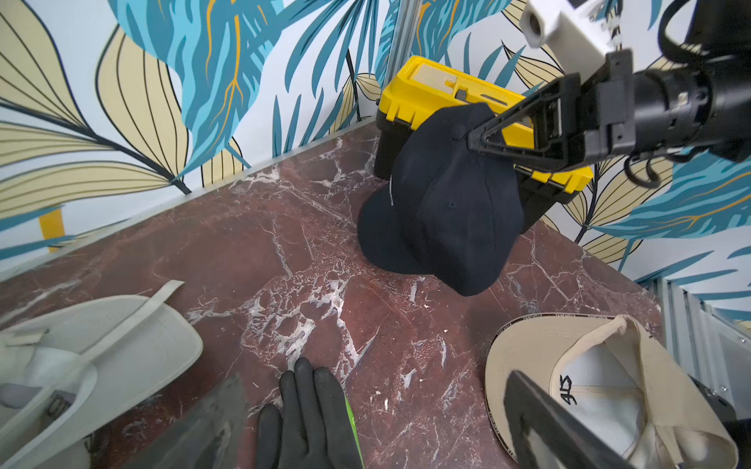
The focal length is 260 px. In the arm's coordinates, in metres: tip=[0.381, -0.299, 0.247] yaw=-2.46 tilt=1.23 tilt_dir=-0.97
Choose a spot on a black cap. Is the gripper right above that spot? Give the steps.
Black cap: pixel (442, 222)
Spot straight below the gripper: (327, 451)
Offset right in the image ≈ 0.081 m
Offset up in the image ≈ 0.157 m
Image right, in the arm's axes = (cos(yaw), sin(yaw)) = (cos(-2.46), sin(-2.46)) = (-0.777, -0.630)
Image up, in the arm's axes = (-sin(yaw), cos(yaw)) = (0.630, -0.777)
Move = offset right × image right + offset up × image up = 0.081 × (-0.777, -0.630) + 0.157 × (0.630, -0.777) = (0.036, -0.173) m
New position = tip + move = (0.381, -0.299) + (0.036, -0.173) = (0.417, -0.472) m
Distance to move = √(0.036² + (-0.173)²) = 0.177 m
Lined up (within 0.02 m)? 0.177 ≥ 0.02, so no
